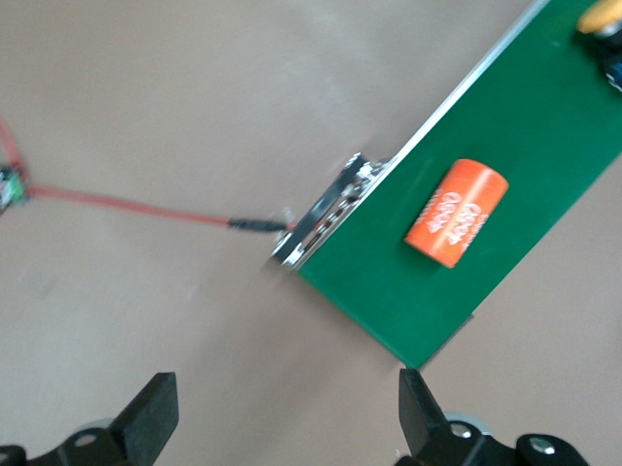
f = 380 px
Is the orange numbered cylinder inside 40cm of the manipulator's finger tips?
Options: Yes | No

Yes

